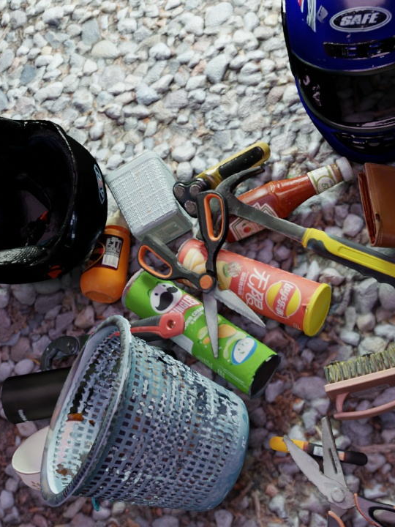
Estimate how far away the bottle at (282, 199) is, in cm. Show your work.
Opposite edges: (229, 226), (351, 165)
True size parallel to the image plane ~ 19.4 cm
Apparent size = sqrt((351 - 229)**2 + (226 - 165)**2) = 136 px
Focal length ~ 670 px
Depth = focal length * true size / apparent size = 670 * 19.4 / 136 = 95.6 cm
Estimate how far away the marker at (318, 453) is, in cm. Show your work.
Opposite edges: (268, 441), (367, 460)
True size parallel to the image plane ~ 12.8 cm
Apparent size = sqrt((367 - 268)**2 + (460 - 441)**2) = 101 px
Depth = focal length * true size / apparent size = 670 * 12.8 / 101 = 84.9 cm
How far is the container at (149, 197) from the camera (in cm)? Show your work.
Opposite edges: (130, 161), (170, 241)
True size parallel to the image plane ~ 13.5 cm
Apparent size = sqrt((170 - 130)**2 + (241 - 161)**2) = 89 px
Depth = focal length * true size / apparent size = 670 * 13.5 / 89 = 101.6 cm
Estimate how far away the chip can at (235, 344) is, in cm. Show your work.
Opposite edges: (129, 280), (270, 380)
True size parallel to the image plane ~ 23.8 cm
Apparent size = sqrt((270 - 129)**2 + (380 - 280)**2) = 173 px
Depth = focal length * true size / apparent size = 670 * 23.8 / 173 = 92.2 cm
